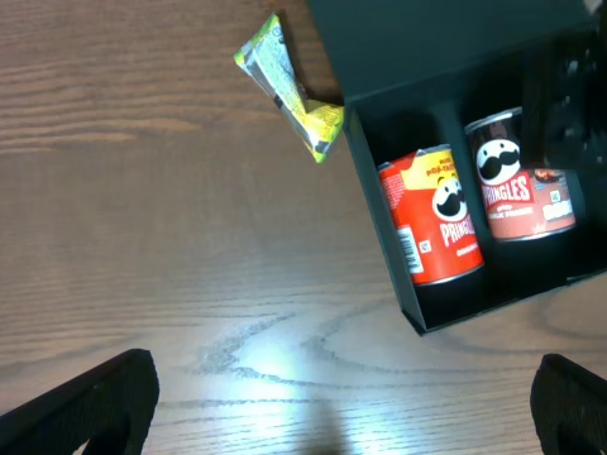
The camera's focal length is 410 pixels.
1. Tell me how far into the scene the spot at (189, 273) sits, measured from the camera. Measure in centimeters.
38.9
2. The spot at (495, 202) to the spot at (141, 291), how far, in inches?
12.7
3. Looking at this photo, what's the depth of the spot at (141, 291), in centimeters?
39.3
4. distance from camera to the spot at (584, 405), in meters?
0.070
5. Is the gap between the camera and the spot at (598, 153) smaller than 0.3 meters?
Yes
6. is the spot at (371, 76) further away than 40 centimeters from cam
No
